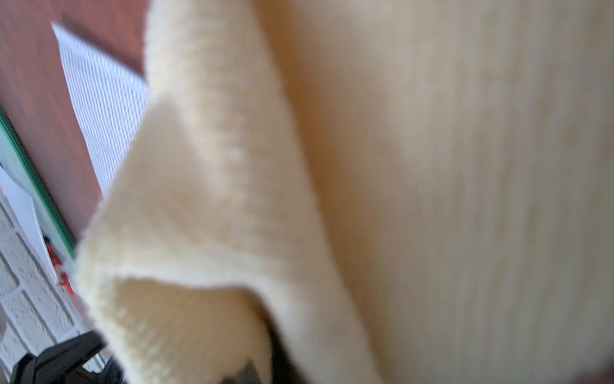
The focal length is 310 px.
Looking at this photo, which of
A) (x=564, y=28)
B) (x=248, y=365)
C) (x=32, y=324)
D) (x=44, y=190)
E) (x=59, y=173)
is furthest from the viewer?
(x=32, y=324)

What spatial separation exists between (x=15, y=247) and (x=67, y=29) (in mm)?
757

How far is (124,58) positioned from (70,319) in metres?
0.826

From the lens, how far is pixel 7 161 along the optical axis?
0.359 meters

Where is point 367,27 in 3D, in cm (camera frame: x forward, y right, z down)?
(4.8, 0.9, -2.4)

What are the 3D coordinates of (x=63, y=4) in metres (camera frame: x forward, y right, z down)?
(0.114, -0.103, -0.074)

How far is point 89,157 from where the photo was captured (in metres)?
0.175

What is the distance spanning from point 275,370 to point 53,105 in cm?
20.3

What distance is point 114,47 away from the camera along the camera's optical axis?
0.106 metres

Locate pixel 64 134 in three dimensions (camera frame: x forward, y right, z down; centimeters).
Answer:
(18.2, -16.0, -3.5)

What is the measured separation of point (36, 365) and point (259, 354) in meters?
0.292

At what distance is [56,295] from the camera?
2.167 ft

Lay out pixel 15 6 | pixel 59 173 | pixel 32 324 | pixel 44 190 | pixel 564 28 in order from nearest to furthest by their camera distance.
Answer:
pixel 564 28 < pixel 15 6 < pixel 59 173 < pixel 44 190 < pixel 32 324

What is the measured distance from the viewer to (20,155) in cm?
27.1

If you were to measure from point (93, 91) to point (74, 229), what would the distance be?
0.754 ft

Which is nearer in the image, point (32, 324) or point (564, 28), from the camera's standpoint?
point (564, 28)

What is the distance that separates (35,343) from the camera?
24.80 inches

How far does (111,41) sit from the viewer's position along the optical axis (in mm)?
105

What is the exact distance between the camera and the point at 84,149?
173 mm

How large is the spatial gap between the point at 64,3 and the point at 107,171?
82 mm

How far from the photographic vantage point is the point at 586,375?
65 mm

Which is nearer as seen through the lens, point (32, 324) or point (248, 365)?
point (248, 365)

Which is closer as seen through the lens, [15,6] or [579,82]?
[579,82]
